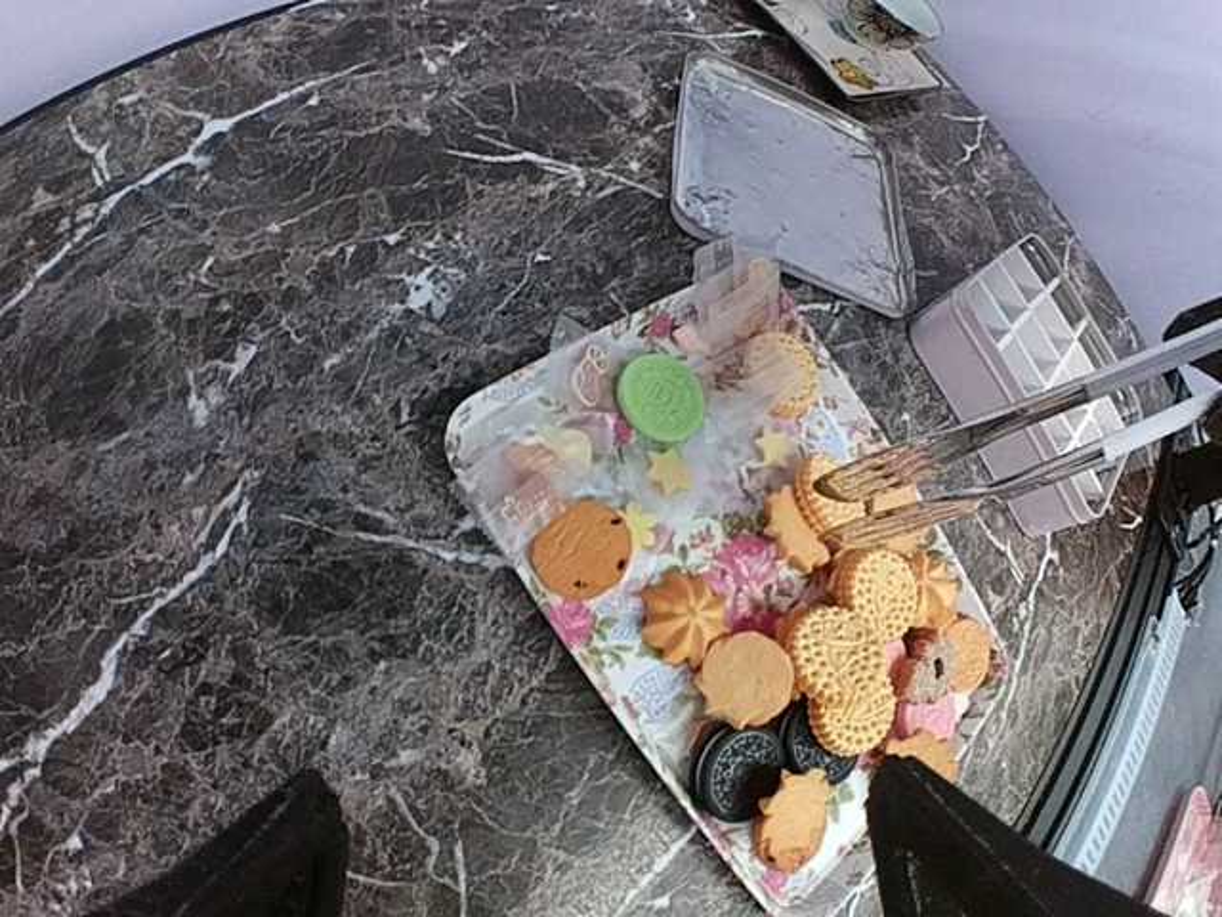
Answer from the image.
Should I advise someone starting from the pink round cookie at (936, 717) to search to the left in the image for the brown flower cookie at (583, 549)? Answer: yes
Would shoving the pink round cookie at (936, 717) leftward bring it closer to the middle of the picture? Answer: yes
